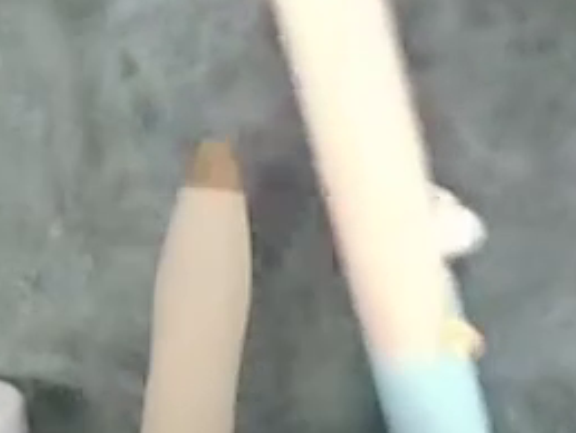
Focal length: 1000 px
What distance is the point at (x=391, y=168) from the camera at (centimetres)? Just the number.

12.0

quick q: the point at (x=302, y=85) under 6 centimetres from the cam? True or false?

False.

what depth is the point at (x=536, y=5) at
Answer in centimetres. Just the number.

12.6

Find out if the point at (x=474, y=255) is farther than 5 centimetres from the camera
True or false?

True.

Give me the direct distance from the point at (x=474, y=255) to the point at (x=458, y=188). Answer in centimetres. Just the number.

0.9

